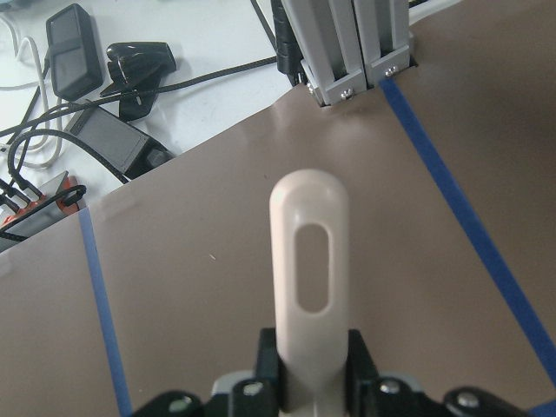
Give me the depth of the surface at (x=267, y=190). I need it in millimetres. No need to be exact. Leave out the unit.
277
Give me the depth of the surface at (x=182, y=198). I need it in millimetres. No need to be exact. Leave out the unit.
296
Which one's nearer, the surface at (x=264, y=61) or the surface at (x=416, y=142)?
surface at (x=416, y=142)
What's the distance to the surface at (x=480, y=345) from the camera position? I need it in millimetres. No need to be exact. Leave out the unit.
213
distance the surface at (x=241, y=357) and the surface at (x=267, y=190)
I need it in millimetres. No need to be exact. Leave out the unit.
109
How much distance separates the camera from the surface at (x=241, y=357)? I need it in millimetres. No need to be exact. Leave out the unit.
251
How far does the surface at (x=416, y=142) sit from the surface at (x=480, y=345)? I need it in millimetres. No need to be exact. Leave out the unit.
123
